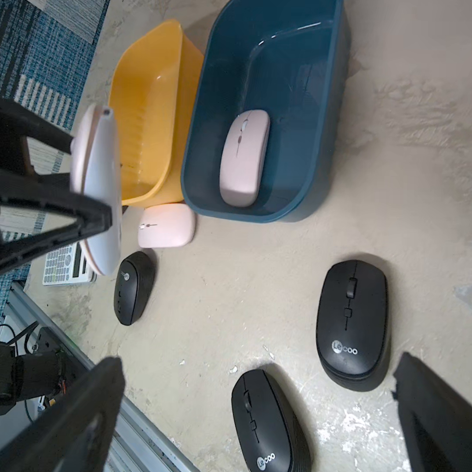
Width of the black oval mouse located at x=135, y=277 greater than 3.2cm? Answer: yep
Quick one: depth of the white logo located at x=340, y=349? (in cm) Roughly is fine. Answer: ~24cm
